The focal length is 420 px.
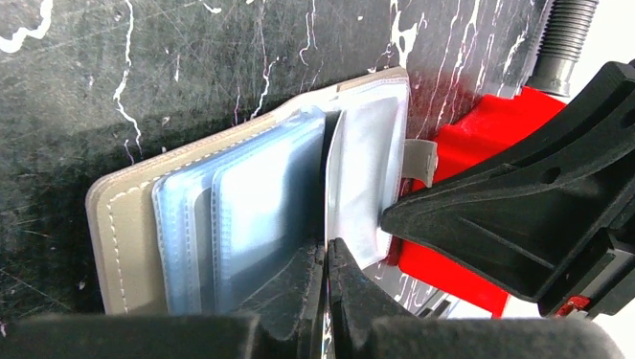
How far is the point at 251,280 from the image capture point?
12.6 centimetres

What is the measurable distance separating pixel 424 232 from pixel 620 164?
85 mm

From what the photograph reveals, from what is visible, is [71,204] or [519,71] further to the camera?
[519,71]

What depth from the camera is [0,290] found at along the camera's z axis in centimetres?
8.4

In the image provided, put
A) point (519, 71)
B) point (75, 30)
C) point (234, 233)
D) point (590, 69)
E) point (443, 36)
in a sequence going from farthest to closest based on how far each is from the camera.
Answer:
point (590, 69), point (519, 71), point (443, 36), point (234, 233), point (75, 30)

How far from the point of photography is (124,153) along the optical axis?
9.8 cm

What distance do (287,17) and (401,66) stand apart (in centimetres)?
9.2

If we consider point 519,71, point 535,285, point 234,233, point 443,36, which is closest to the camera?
point 234,233

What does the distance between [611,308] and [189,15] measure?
0.192 m

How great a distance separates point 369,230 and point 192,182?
0.120 metres

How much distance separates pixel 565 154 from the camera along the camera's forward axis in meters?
0.161

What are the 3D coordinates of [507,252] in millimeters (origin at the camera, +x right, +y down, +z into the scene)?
(89, 34, 190)

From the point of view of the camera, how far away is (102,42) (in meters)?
0.086

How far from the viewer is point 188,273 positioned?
105 millimetres

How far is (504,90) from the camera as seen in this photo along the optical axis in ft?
1.385

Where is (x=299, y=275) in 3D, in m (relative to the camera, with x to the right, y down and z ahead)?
(-0.004, 0.024, 0.103)

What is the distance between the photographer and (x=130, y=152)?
3.88 inches

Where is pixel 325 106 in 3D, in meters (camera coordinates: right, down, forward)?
(0.003, -0.026, 0.151)

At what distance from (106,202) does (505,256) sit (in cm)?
17.2

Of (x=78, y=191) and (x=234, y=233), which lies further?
(x=234, y=233)

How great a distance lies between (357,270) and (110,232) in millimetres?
59

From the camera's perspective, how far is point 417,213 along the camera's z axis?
0.196 m

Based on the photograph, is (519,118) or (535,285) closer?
(535,285)
